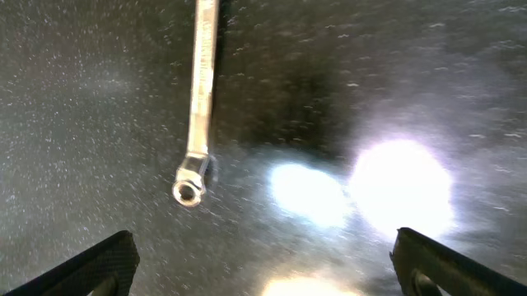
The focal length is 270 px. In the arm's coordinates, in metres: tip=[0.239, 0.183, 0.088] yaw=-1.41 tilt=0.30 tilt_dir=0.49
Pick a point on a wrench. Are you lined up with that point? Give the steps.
Wrench: at (199, 91)
Where the gripper would land: (278, 182)
Offset right in the image ≈ -0.048 m
Offset up in the image ≈ 0.057 m
Image right, in the arm's axes = (cos(yaw), sin(yaw)) = (cos(-1.41), sin(-1.41)) = (0.160, -0.987)
Image up, in the arm's axes = (-sin(yaw), cos(yaw)) = (0.987, 0.160)
Move = offset right × image right + offset up × image up = -0.048 × (0.160, -0.987) + 0.057 × (0.987, 0.160) = (0.049, 0.056) m
Target = tip + move = (0.239, 0.183) + (0.049, 0.056) = (0.288, 0.239) m
Distance to move = √(0.049² + 0.056²) = 0.074 m
Lined up (within 0.02 m)? 0.074 ≥ 0.02, so no
